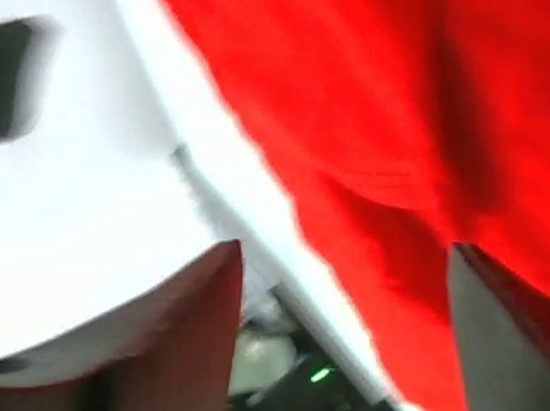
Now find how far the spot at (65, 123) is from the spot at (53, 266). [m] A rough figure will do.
approximately 0.21 metres

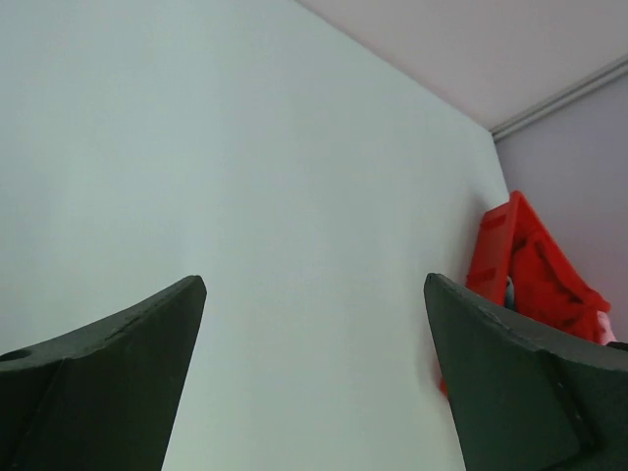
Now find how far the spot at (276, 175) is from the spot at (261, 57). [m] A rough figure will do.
approximately 0.17 metres

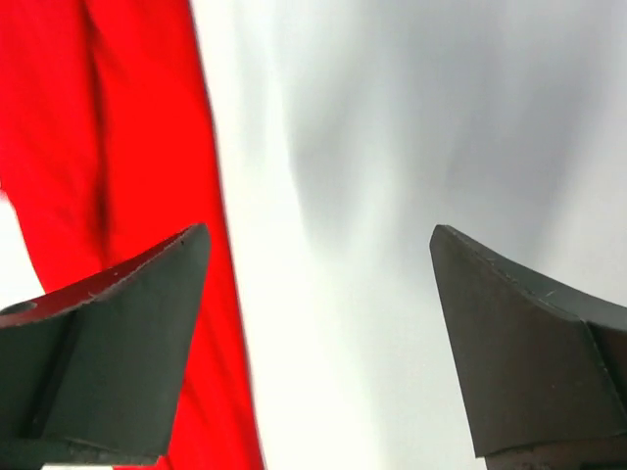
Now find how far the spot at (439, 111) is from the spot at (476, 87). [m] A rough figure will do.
approximately 0.02 metres

